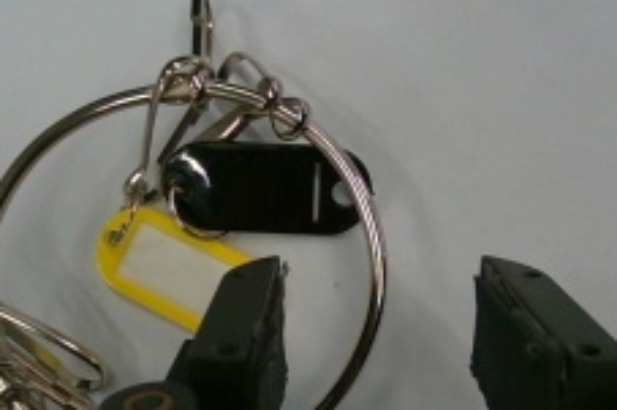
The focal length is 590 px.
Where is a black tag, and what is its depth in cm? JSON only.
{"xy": [248, 185], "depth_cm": 13.5}
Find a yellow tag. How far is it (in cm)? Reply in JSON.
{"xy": [164, 267], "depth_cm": 14.3}
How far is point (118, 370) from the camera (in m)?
0.145
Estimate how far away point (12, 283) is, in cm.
15.1
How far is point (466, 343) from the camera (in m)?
0.138
